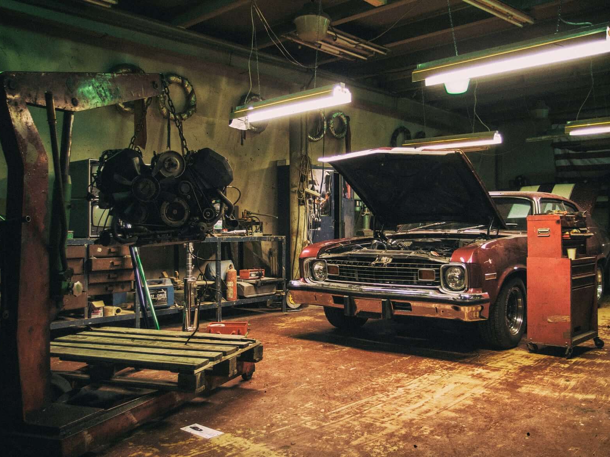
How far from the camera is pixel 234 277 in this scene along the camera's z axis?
670cm

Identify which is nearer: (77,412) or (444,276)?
(77,412)

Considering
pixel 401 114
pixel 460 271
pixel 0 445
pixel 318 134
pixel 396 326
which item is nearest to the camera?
pixel 0 445

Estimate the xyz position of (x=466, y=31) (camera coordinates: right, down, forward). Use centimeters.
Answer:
(243, -297, 766)

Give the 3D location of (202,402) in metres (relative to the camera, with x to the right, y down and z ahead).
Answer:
(-0.69, 1.16, 3.44)

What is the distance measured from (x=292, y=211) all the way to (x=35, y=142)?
223 inches

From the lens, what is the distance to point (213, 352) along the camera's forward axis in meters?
3.41

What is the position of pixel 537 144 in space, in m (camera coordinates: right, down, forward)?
(6.14, -2.21, 13.42)

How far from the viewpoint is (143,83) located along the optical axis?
3.15 m

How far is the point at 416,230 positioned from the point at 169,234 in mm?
3480

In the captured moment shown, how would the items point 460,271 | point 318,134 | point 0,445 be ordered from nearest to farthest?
1. point 0,445
2. point 460,271
3. point 318,134

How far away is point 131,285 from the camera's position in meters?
5.72

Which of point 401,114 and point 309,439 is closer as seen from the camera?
point 309,439

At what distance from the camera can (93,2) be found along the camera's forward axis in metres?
5.45

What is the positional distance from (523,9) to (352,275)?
421 centimetres

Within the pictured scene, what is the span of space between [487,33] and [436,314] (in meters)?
5.32

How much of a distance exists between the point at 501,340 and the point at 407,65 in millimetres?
5770

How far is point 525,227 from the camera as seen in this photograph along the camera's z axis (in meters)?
5.52

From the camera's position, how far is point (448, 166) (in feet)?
15.2

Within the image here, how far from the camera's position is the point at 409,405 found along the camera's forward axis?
331cm

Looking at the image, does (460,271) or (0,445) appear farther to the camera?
(460,271)

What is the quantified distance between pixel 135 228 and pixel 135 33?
15.4ft

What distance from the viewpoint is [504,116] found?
44.1 feet
